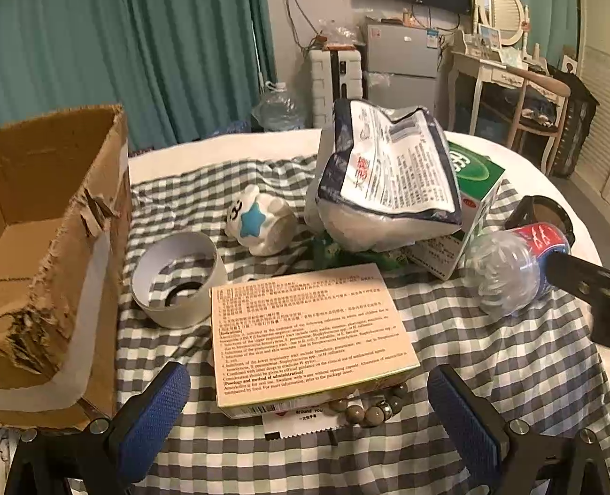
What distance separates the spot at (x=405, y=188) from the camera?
5.9 in
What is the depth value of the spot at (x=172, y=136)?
74.4 in
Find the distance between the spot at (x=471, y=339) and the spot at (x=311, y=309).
4.7 in
